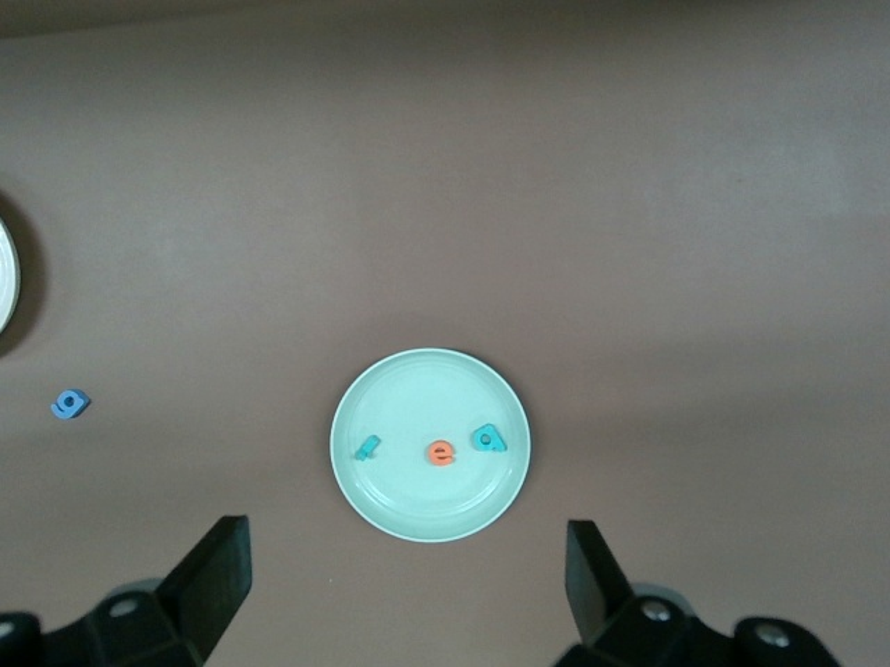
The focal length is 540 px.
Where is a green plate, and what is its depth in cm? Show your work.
Position in the image: (433, 507)
Edge pixels: (330, 446), (531, 446)
Span in the image = 531 − 330 = 201 px
Actual span ≈ 20.0 cm
Depth = focal length × actual span ÷ span in the image = 540 × 20.0 ÷ 201 = 53.7 cm
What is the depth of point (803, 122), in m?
0.52
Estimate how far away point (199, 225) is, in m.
0.54
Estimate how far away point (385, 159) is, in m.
0.53
